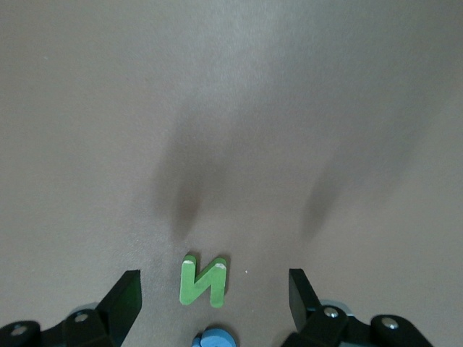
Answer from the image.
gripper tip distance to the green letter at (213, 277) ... 0.03 metres
